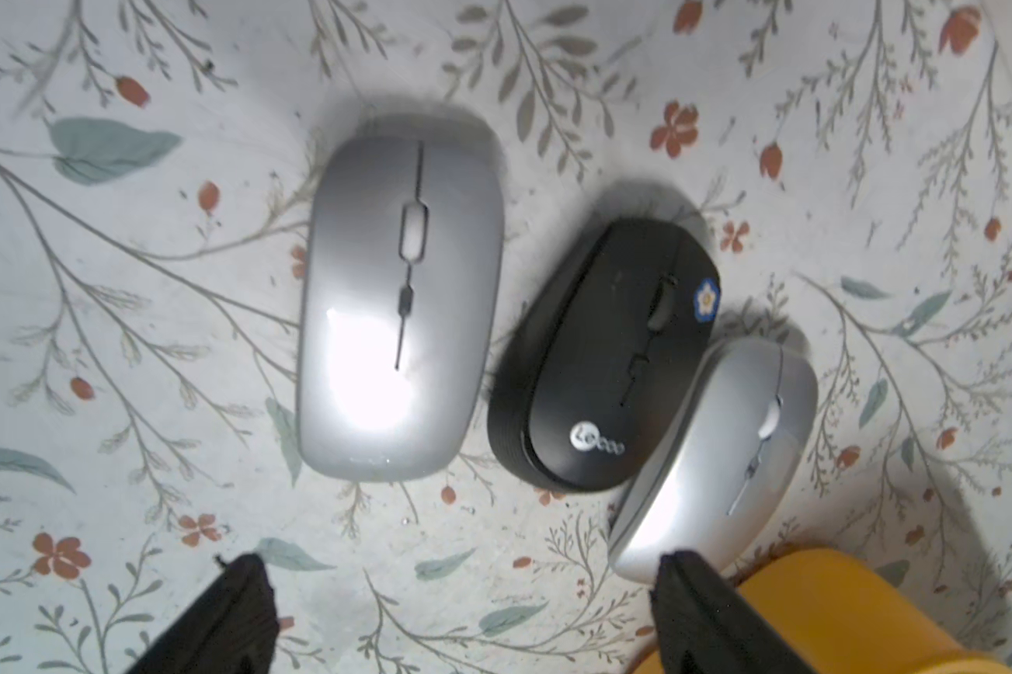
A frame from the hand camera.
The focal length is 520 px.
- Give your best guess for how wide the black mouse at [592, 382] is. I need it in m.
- Probably around 0.058 m.
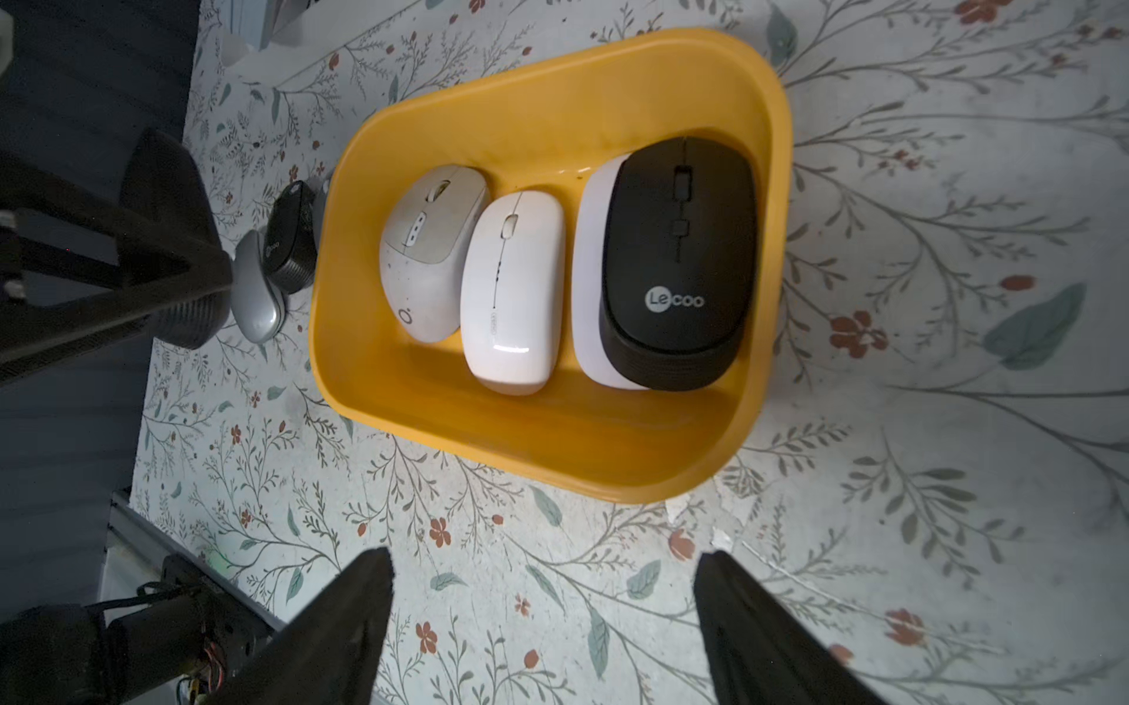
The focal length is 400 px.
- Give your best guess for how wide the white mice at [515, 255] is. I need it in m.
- Probably around 0.058 m.
